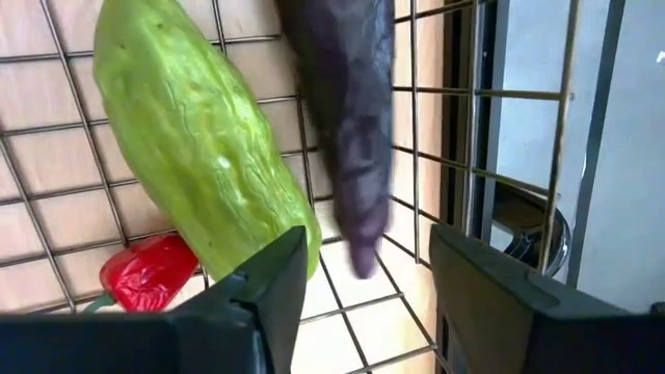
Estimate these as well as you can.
1. If I crop a thin strip at a time from the right side, which of the green cucumber or the purple eggplant stays in the picture longer?
The green cucumber.
2. From the wrist camera's view, which side of the green cucumber faces toward the gripper: left or right?
Right.
